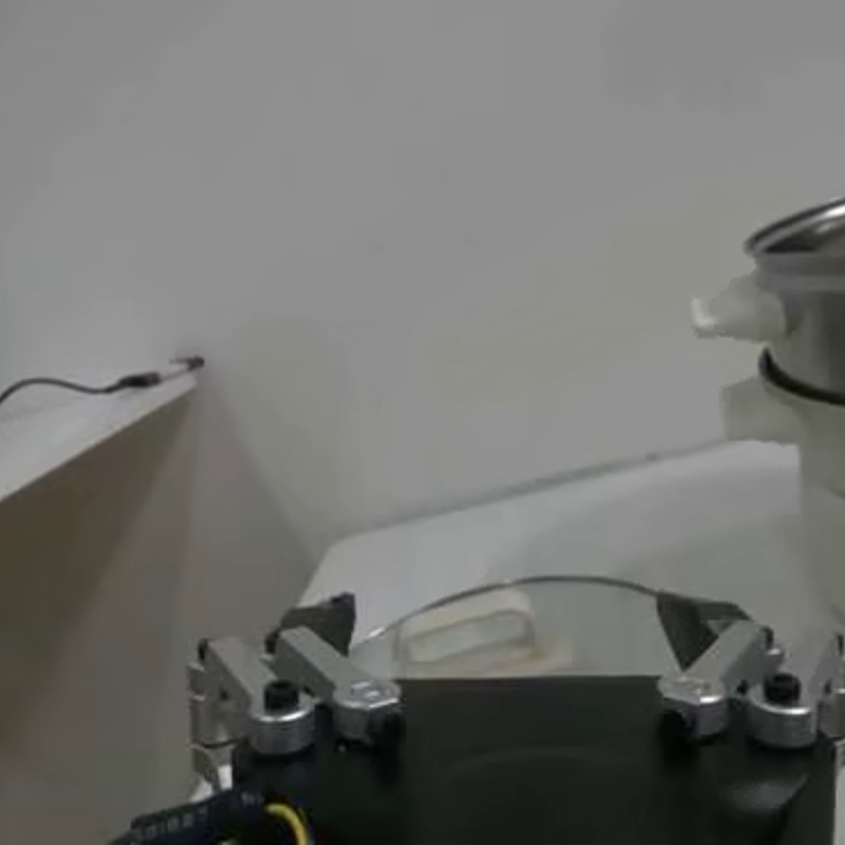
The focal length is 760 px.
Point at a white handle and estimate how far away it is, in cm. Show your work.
Position in the image: (740, 315)
Opposite edges: (692, 307), (781, 307)
Size in the image = 781 - 692 = 89 px
True size ≈ 4.8 cm
Distance from the camera = focal length × true size / size in the image = 760 × 4.8 / 89 = 41.0 cm
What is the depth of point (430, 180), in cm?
69.1
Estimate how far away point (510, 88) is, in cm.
66.5
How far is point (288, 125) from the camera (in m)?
0.686
